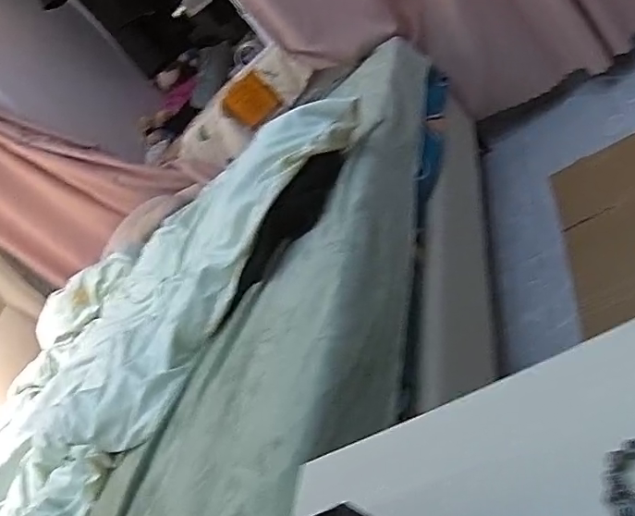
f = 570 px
Q: What depth does the camera see the spot at pixel (431, 129) at (feet)? A rough figure will do. Use a full sentence.
A: The spot at pixel (431, 129) lies at roughly 4 ft from the camera.
Q: What depth does the camera see the spot at pixel (469, 5) at (feet)? A rough figure will do. Use a full sentence.
A: The spot at pixel (469, 5) lies at roughly 5 ft from the camera.
Q: What depth does the camera see the spot at pixel (44, 346) at (feet)? A rough figure will do. Use a full sentence.
A: The spot at pixel (44, 346) lies at roughly 5 ft from the camera.
Q: What depth does the camera see the spot at pixel (207, 503) at (feet)? A rough figure will do. Use a full sentence.
A: The spot at pixel (207, 503) lies at roughly 2 ft from the camera.
Q: What depth does the camera see the spot at pixel (4, 363) at (feet)? A rough figure will do. Use a full sentence.
A: The spot at pixel (4, 363) lies at roughly 7 ft from the camera.
